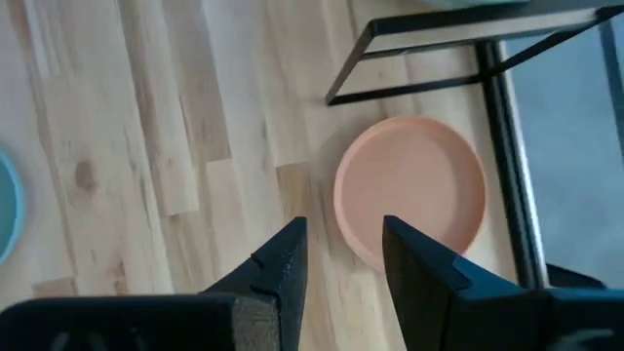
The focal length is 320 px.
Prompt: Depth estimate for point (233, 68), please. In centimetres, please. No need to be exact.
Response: approx. 35 cm

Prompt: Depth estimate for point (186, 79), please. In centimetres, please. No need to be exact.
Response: approx. 35 cm

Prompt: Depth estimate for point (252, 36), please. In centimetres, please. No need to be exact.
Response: approx. 36 cm

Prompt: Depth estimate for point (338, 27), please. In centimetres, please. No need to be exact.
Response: approx. 37 cm

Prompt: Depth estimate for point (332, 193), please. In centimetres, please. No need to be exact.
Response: approx. 37 cm

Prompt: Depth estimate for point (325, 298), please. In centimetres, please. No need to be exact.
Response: approx. 37 cm

